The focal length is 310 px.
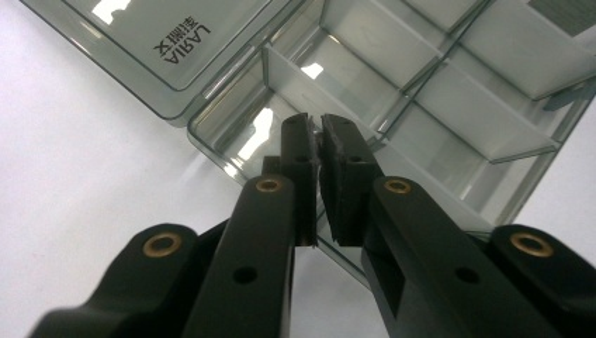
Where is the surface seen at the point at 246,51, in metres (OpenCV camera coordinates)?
(-0.023, -0.052, 0.134)

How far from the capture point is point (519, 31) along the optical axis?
0.154 m

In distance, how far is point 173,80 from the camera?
0.474 ft

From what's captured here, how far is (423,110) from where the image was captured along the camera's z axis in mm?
175

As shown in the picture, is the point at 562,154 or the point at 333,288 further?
the point at 562,154

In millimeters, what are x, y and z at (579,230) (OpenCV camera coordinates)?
(162, 35, 174)

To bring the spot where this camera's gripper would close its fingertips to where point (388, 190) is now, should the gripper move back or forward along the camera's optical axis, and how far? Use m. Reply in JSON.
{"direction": "back", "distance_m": 0.030}

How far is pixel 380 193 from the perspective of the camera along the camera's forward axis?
77 mm

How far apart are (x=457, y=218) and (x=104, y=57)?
183mm

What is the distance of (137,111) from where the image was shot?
160 millimetres

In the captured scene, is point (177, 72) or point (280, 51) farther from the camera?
point (280, 51)

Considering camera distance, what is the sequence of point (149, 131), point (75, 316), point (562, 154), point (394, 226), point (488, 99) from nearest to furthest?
point (75, 316) < point (394, 226) < point (488, 99) < point (149, 131) < point (562, 154)

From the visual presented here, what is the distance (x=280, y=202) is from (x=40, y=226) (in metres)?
0.144

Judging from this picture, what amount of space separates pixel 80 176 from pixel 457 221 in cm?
18.2

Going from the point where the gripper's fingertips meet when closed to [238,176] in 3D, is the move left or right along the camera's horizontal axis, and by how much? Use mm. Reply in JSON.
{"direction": "left", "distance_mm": 36}

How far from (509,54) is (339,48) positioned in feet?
0.307

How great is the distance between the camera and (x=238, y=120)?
0.536 ft

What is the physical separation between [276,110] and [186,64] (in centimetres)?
5.0

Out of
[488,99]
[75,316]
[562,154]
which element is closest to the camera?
[75,316]

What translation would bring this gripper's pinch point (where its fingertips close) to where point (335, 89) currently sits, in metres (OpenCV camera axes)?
(0.016, -0.040, 0.064)

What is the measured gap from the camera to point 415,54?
14.4cm

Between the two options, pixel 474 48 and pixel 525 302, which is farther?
pixel 474 48

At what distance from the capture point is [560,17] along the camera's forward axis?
179 millimetres

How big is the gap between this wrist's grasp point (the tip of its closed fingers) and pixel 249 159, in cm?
6.2

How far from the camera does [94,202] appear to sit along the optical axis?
0.151 metres

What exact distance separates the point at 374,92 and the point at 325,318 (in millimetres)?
125

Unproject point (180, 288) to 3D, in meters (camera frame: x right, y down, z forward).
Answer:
(-0.021, 0.021, 0.055)
